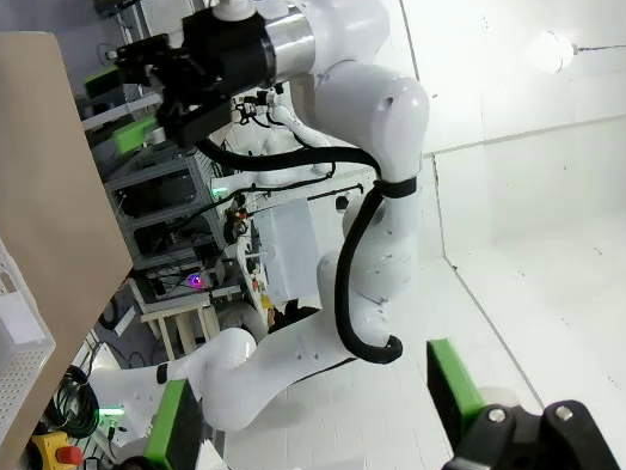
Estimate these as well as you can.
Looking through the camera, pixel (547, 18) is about 10.8 feet away.
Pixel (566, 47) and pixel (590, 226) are 6.0 feet apart.
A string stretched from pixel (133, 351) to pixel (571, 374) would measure 9.3 feet.
